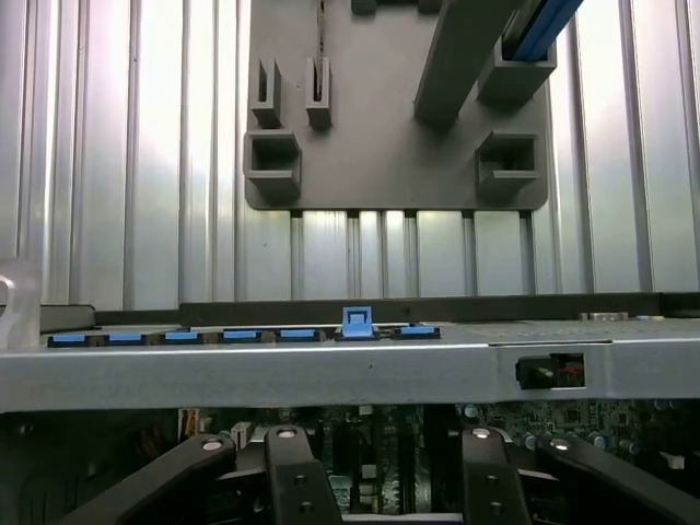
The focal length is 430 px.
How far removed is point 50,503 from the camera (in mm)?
164

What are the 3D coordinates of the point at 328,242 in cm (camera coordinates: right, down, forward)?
(-1.5, -1.9, 30.9)

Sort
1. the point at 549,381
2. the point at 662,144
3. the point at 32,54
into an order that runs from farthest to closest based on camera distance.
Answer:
the point at 32,54 > the point at 662,144 > the point at 549,381

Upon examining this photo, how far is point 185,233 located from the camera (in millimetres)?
312

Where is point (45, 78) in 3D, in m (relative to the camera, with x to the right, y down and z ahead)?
(-0.234, -0.147, 0.328)

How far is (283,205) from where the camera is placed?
0.309m

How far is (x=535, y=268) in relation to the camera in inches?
11.85

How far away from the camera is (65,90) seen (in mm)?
327

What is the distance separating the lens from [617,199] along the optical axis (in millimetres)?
303

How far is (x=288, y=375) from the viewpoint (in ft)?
0.419

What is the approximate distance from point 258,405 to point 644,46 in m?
0.368

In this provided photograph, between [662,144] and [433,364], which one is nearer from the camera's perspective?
[433,364]

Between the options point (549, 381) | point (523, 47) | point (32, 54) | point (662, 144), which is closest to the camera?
point (549, 381)

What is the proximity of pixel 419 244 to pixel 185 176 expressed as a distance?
179 millimetres

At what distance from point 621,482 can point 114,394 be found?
133mm

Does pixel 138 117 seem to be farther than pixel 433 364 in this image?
Yes

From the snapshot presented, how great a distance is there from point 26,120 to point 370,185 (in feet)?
0.877

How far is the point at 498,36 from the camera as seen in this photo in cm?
21.1

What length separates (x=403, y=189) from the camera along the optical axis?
30.7cm

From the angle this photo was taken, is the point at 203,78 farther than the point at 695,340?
Yes

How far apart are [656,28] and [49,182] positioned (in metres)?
0.465

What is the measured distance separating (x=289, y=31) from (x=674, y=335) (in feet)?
1.025

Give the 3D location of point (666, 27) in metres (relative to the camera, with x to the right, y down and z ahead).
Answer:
(0.234, -0.177, 0.314)
